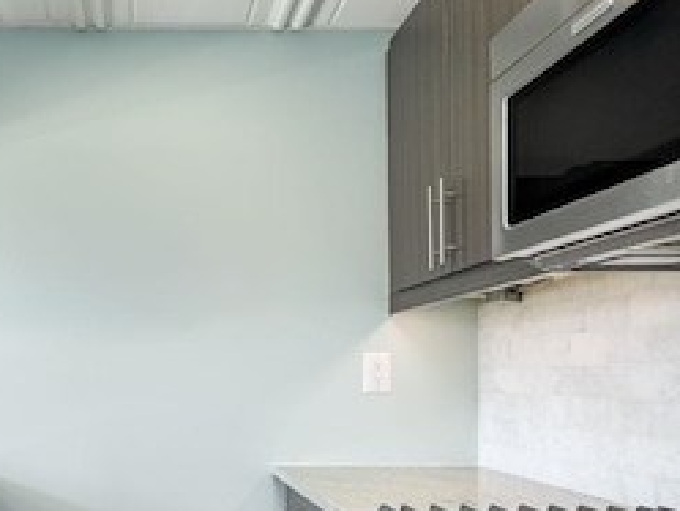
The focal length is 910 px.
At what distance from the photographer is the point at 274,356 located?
2827 mm

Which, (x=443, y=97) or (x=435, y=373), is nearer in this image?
(x=443, y=97)

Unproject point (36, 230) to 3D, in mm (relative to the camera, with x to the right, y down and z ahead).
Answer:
(-944, -80, 2728)

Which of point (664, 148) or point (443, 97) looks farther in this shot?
point (443, 97)

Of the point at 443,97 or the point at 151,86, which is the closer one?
the point at 443,97

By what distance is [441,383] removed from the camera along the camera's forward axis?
2931 mm

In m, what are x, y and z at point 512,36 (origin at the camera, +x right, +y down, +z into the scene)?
(0.30, -0.39, 1.81)

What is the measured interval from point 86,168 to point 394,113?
0.95 metres

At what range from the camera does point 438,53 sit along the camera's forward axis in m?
2.43

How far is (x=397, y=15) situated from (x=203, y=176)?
0.75 metres

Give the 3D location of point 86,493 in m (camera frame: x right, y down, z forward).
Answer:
(-0.78, 0.73, 2.66)

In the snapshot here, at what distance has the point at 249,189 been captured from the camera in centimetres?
287

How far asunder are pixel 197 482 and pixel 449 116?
1.31 meters

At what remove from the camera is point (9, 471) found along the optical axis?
2.62m

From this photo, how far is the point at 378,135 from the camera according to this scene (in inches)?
117

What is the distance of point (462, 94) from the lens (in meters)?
2.23

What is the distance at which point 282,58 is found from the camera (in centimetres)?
294

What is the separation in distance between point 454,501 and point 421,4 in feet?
4.38

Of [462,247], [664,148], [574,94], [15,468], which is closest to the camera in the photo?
[664,148]

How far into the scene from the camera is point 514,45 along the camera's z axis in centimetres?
179

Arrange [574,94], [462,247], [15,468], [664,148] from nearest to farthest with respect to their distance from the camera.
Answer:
1. [664,148]
2. [574,94]
3. [462,247]
4. [15,468]

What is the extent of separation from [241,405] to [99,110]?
1.02 metres

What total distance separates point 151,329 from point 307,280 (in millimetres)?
511
